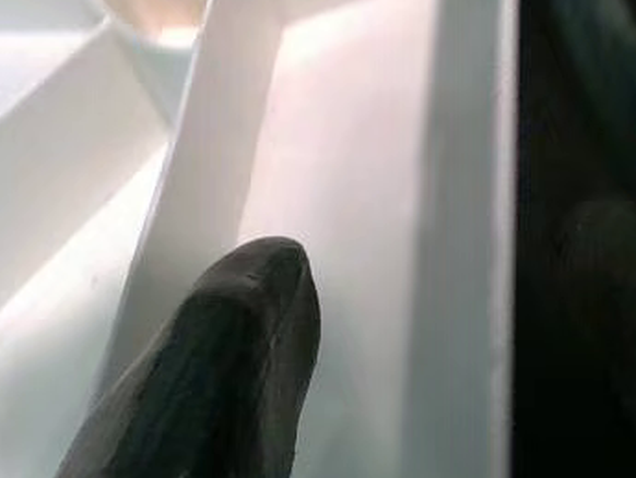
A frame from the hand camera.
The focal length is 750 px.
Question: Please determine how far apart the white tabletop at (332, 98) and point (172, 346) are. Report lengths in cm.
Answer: 11.5

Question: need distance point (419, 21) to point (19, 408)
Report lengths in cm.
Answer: 12.4

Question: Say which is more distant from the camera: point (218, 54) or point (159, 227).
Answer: point (218, 54)

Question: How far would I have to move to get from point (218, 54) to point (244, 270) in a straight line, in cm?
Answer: 8.1

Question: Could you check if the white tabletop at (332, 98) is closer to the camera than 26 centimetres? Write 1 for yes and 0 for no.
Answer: 1

